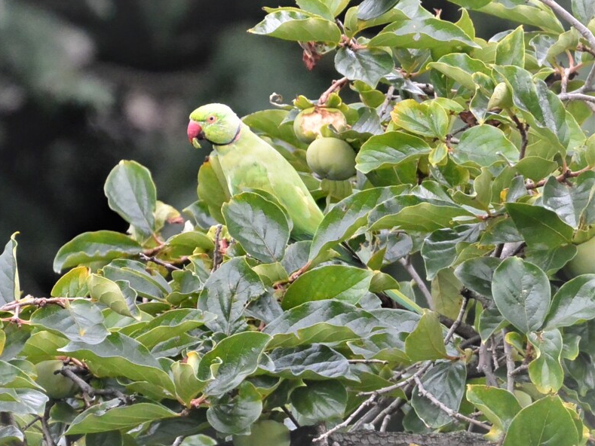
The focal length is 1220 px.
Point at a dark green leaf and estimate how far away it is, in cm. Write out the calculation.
Position in the image: (422, 35)
Edges: (370, 39), (468, 36)
Apparent span = √((468 - 370)² + (39 - 36)²) = 98 px
Actual span ≈ 9.1 cm
Depth = focal length × actual span / apparent span = 1220 × 9.1 / 98 = 113.3 cm
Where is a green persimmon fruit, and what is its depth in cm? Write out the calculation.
Position in the image: (316, 123)
Edges: (294, 129), (344, 115)
Apparent span = √((344 - 294)² + (129 - 115)²) = 52 px
Actual span ≈ 4.9 cm
Depth = focal length × actual span / apparent span = 1220 × 4.9 / 52 = 115.0 cm
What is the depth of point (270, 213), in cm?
100.1
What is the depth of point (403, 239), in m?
1.11
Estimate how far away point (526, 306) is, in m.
0.93
